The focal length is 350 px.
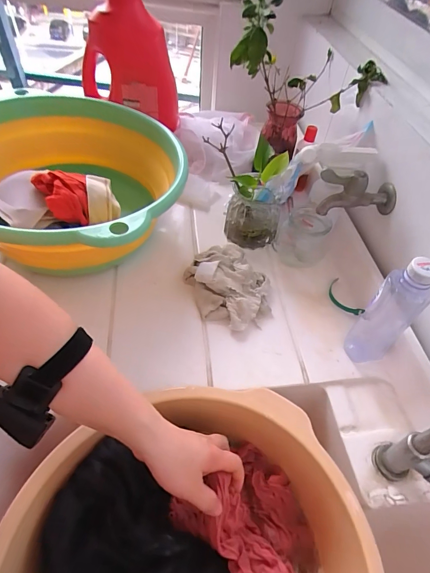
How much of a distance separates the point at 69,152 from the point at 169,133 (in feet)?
0.70

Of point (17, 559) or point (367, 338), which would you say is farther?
point (367, 338)

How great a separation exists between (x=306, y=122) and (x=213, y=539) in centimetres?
73.7

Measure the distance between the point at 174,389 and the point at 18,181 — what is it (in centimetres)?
39.9

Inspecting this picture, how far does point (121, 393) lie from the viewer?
0.34m

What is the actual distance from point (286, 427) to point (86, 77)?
2.592 ft

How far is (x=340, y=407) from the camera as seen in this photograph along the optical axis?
47.1 cm

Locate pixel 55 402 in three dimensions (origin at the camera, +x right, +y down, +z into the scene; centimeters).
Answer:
(-14.5, 10.6, 32.7)

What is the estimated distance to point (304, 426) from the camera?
428 millimetres

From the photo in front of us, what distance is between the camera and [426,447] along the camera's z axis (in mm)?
350

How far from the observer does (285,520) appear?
449mm

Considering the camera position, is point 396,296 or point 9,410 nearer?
point 9,410

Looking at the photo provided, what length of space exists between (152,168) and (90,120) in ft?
0.48

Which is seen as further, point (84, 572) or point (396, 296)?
point (396, 296)

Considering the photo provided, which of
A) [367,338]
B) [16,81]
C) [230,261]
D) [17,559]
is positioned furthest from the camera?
[16,81]

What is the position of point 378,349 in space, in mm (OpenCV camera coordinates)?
(236, 91, 493)

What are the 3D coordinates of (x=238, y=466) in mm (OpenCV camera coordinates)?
(28, 209, 403)

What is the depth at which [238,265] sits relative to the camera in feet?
1.89

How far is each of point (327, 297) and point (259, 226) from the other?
16.9 cm

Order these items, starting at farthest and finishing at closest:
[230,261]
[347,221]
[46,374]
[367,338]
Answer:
1. [347,221]
2. [230,261]
3. [367,338]
4. [46,374]

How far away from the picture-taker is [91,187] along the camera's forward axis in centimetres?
54.7

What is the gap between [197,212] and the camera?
0.71 m

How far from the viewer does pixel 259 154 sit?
0.58 meters
